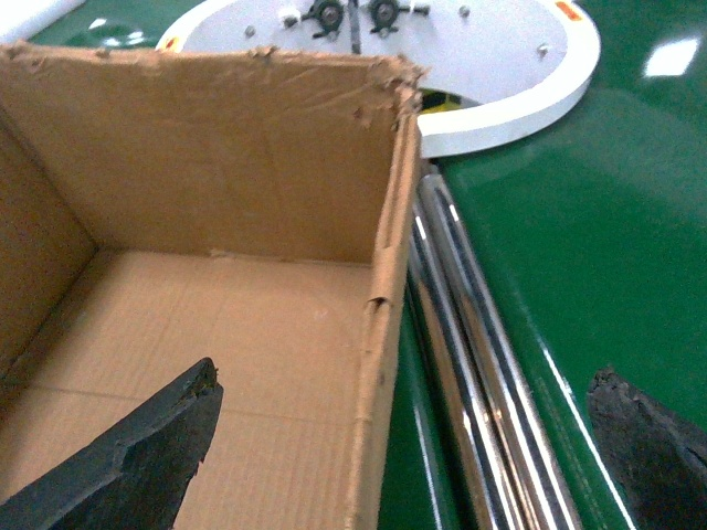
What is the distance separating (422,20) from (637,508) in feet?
3.078

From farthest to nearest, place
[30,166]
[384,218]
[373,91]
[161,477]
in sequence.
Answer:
[30,166], [373,91], [384,218], [161,477]

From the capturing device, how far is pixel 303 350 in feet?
1.165

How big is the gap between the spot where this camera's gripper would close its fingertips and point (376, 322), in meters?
0.049

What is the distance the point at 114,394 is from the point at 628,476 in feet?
1.156

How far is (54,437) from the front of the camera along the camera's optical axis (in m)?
0.319

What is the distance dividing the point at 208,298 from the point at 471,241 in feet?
0.845

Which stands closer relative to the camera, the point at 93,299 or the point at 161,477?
the point at 161,477

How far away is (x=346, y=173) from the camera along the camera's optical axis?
0.322 metres

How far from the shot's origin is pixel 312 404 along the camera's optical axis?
0.326m

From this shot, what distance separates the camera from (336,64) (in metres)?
0.264

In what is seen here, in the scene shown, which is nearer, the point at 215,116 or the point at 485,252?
the point at 215,116

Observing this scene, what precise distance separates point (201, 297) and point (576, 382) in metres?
0.320

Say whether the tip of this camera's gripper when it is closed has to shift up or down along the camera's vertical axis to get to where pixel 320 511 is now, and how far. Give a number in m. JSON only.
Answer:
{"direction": "down", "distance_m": 0.129}

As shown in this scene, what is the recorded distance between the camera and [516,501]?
0.970ft

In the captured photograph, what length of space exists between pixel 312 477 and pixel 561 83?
0.531m

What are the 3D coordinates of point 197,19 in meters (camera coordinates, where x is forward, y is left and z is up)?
(0.720, 0.269, 0.418)

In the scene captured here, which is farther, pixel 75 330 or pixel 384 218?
pixel 75 330

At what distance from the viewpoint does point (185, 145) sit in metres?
0.321

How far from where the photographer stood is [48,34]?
0.806m

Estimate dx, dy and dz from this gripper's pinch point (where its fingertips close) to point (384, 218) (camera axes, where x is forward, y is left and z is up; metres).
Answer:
(0.083, -0.001, 0.046)

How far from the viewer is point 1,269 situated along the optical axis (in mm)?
343

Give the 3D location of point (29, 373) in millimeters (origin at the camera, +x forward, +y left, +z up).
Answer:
(352, 266, -80)

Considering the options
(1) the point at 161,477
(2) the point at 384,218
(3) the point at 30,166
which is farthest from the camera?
(3) the point at 30,166

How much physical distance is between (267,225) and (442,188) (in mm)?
214

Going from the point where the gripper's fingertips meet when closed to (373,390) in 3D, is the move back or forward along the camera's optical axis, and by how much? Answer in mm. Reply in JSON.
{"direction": "forward", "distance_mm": 29}

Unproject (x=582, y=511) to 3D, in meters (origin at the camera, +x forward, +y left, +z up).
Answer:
(0.290, -0.146, -0.157)
